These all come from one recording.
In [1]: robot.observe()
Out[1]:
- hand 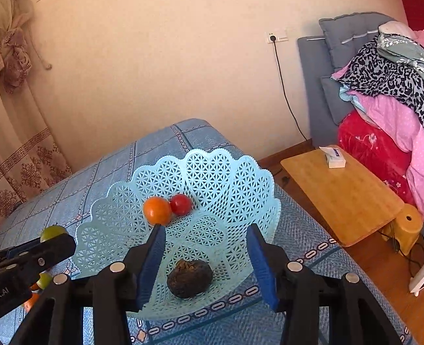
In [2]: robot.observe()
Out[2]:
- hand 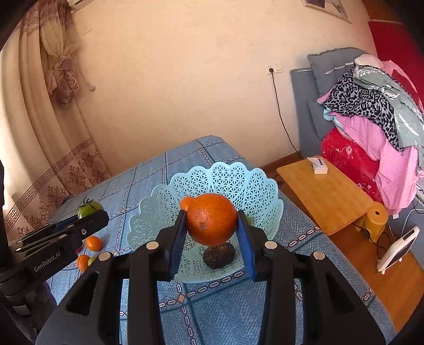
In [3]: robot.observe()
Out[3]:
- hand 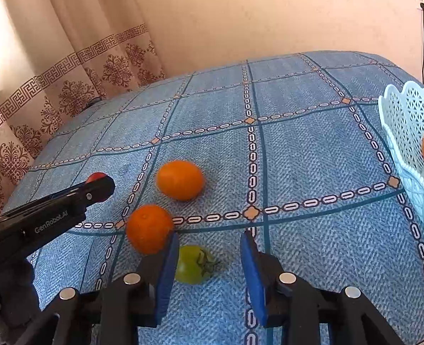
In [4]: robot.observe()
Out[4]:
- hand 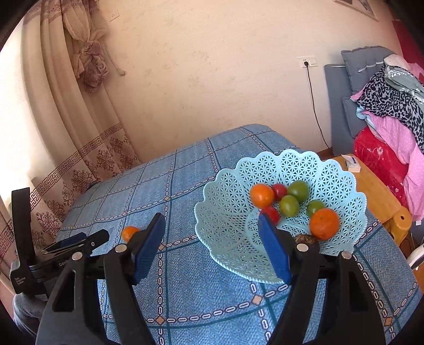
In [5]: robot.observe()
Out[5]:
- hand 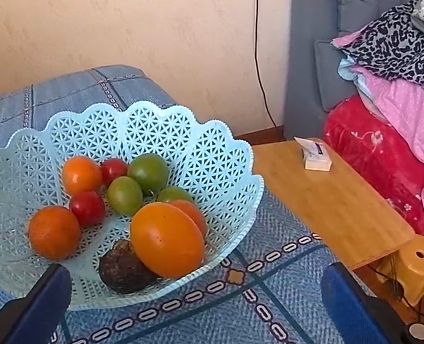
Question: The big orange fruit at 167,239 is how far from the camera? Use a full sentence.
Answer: The z-distance from the camera to the big orange fruit at 167,239 is 15.5 cm.

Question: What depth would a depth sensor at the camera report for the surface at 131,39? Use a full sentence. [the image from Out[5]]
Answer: The z-distance from the camera to the surface at 131,39 is 110.3 cm.

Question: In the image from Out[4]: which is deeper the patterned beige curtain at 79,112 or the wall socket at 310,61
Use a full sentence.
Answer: In terms of distance to the camera, between the patterned beige curtain at 79,112 and the wall socket at 310,61 the larger belongs to the wall socket.

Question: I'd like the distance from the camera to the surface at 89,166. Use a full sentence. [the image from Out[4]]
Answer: The surface at 89,166 lies at roughly 66.9 cm from the camera.

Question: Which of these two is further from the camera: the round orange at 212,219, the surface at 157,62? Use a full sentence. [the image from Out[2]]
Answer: Depth comparison of the round orange at 212,219 and the surface at 157,62: the farther is the surface at 157,62.

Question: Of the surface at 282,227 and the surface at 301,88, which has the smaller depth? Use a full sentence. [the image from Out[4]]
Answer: Comparing the surface at 282,227 and the surface at 301,88, the smaller distance from the camera belongs to the surface at 282,227.

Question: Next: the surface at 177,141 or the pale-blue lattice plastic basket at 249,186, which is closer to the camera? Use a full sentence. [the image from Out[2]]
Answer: Checking the surface at 177,141 against the pale-blue lattice plastic basket at 249,186, the one with less depth is the pale-blue lattice plastic basket at 249,186.

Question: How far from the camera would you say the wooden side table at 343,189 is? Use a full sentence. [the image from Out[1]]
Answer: Seen from the camera, the wooden side table at 343,189 lies at a depth of 74.0 cm.

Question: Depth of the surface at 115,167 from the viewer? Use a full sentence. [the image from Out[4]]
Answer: Seen from the camera, the surface at 115,167 lies at a depth of 84.1 cm.

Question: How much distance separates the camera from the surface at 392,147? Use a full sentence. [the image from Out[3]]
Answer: The surface at 392,147 sits 8.9 cm from the camera.

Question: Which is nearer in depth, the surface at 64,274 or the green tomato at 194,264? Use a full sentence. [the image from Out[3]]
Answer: Weighing the surface at 64,274 against the green tomato at 194,264 for camera distance, the nearer is the green tomato at 194,264.

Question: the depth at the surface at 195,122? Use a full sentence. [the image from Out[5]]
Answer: The distance between the lens and the surface at 195,122 is 27.3 cm.

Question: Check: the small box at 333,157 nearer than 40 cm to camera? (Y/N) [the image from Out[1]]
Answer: N.

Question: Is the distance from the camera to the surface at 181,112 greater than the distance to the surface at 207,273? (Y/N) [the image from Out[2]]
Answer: Y.

